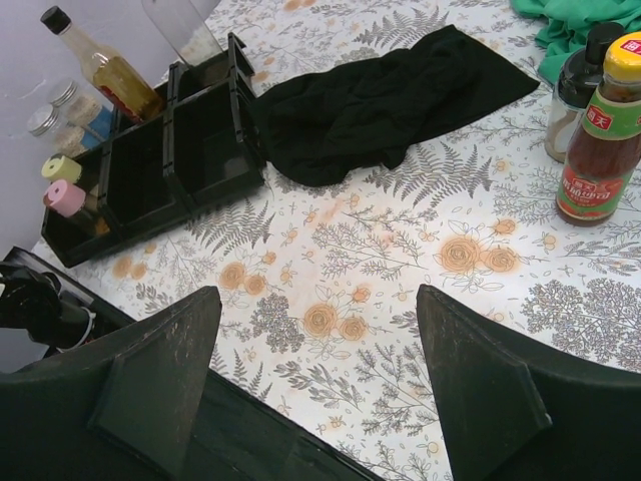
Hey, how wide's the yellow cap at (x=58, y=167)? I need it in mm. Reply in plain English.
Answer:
From the image, the width of the yellow cap at (x=58, y=167) is estimated at 38mm.
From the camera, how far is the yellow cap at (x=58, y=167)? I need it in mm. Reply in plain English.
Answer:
The estimated depth of the yellow cap at (x=58, y=167) from the camera is 606mm.
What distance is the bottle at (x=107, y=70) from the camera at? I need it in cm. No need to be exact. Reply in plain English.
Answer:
The estimated depth of the bottle at (x=107, y=70) from the camera is 60cm.
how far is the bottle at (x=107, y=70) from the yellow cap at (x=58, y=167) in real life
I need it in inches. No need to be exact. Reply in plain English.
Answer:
Taking depth into account, the yellow cap at (x=58, y=167) and the bottle at (x=107, y=70) are 7in apart.
